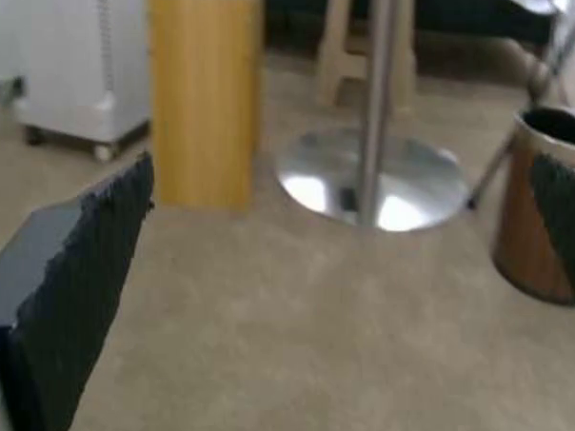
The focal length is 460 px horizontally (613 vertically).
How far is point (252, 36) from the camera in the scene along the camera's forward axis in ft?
3.421

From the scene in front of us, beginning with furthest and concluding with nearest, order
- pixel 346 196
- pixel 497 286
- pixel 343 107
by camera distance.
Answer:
pixel 343 107, pixel 346 196, pixel 497 286

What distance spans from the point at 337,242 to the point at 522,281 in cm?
39.4

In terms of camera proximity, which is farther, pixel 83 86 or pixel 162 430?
pixel 83 86

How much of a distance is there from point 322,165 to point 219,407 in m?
0.736

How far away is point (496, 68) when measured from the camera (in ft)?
7.749

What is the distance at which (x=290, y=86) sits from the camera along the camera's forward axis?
195.1 cm

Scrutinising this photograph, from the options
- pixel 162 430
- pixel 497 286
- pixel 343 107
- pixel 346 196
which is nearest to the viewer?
pixel 162 430

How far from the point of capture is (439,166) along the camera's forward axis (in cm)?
137.3

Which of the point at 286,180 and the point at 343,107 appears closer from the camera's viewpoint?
the point at 286,180

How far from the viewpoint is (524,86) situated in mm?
2142

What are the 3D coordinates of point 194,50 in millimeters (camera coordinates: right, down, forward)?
(-206, -279, 1024)

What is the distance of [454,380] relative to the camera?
760 mm

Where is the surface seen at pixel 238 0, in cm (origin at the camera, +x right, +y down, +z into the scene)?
(-10.5, -35.4, 98.5)

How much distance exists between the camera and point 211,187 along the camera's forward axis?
3.719ft

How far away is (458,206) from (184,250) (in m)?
0.692

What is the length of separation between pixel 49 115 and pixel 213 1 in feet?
2.058

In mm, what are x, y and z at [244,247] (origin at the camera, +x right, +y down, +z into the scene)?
(-93, 51, 1027)

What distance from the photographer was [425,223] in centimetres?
111.1

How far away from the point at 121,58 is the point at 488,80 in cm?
173.0

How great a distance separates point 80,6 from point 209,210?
52.1 centimetres

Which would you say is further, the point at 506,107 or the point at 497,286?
the point at 506,107

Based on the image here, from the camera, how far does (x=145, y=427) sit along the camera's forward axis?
68.4 cm
